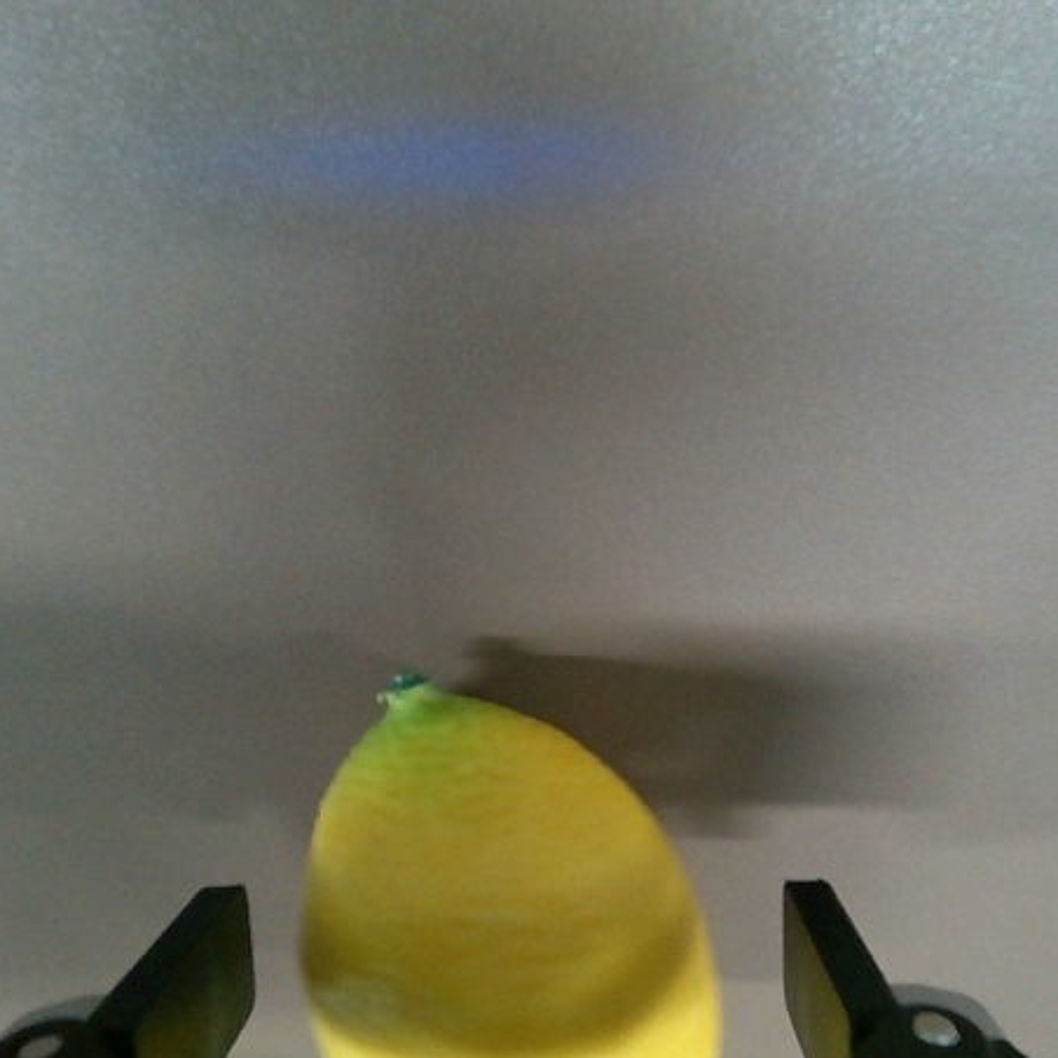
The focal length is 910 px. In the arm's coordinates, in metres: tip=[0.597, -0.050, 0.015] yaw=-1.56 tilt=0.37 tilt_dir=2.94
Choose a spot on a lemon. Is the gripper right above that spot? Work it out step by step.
Lemon: at (509, 958)
Going straight down, the gripper lands at: (529, 834)
Error right in the image ≈ 0.003 m
Error up in the image ≈ 0.021 m (measured in the arm's xy plane; from this camera angle, the point appears below the landing spot)
Image right, in the arm's axes = (cos(yaw), sin(yaw)) = (cos(-1.56), sin(-1.56)) = (0.011, -1.000)
Image up, in the arm's axes = (-sin(yaw), cos(yaw)) = (1.000, 0.011)
Move = error right × image right + error up × image up = 0.003 × (0.011, -1.000) + 0.021 × (1.000, 0.011) = (0.021, -0.003) m
New position = tip + move = (0.597, -0.050) + (0.021, -0.003) = (0.618, -0.053) m
Length of the move = √(0.021² + (-0.003)²) = 0.021 m
Lined up (within 0.02 m)? 0.021 ≥ 0.02, so no
